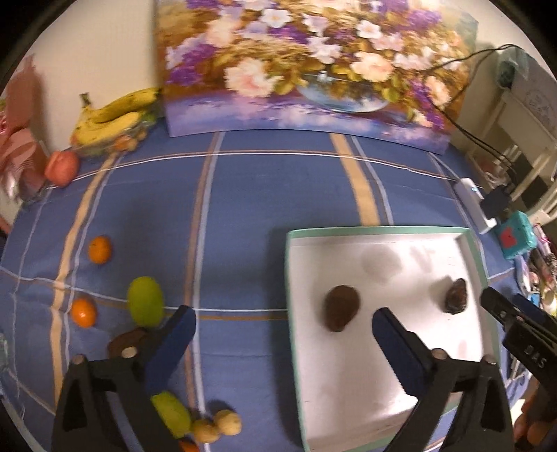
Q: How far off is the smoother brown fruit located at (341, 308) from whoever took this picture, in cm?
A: about 17.8 cm
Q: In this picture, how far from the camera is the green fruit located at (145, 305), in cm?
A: about 16.3 cm
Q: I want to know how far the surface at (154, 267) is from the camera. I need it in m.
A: about 0.209 m
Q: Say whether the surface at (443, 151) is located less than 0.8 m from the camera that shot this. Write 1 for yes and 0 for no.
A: 1
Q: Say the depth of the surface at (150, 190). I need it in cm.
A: about 25.6 cm
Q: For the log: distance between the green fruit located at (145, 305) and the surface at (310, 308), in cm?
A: about 16.0 cm
